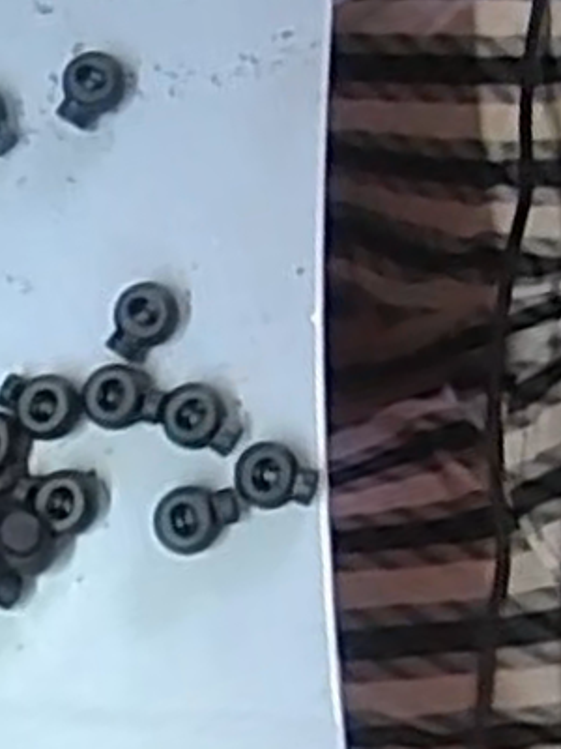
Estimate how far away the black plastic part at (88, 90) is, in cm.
40.3
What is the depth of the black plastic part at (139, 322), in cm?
39.3
